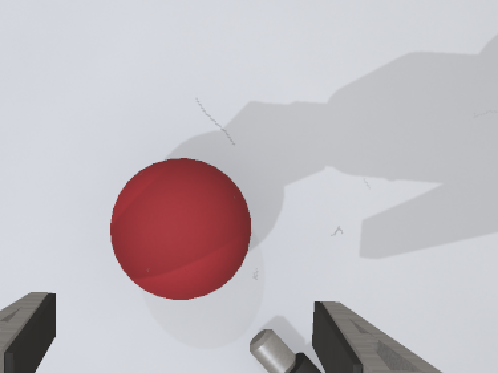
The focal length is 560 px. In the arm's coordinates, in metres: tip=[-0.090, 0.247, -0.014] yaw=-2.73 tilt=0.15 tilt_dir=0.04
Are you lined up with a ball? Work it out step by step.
Ball: pixel (181, 228)
Where the gripper would land: (193, 297)
Gap right in the picture ≈ -0.002 m
Gap up in the picture ≈ 0.023 m
Picture right, in the arm's axes = (cos(yaw), sin(yaw)) = (cos(-2.73), sin(-2.73)) = (-0.916, -0.400)
Picture up, in the arm's axes = (-sin(yaw), cos(yaw)) = (0.400, -0.916)
Move = gap right * picture right + gap up * picture up = -0.002 * (-0.916, -0.400) + 0.023 * (0.400, -0.916) = (0.011, -0.020) m
Goal = tip + move = (-0.090, 0.247) + (0.011, -0.020) = (-0.079, 0.227) m
Length of the move = sqrt(0.011^2 + (-0.020)^2) = 0.023 m
Lined up (within 0.02 m)? 0.023 >= 0.02, so no
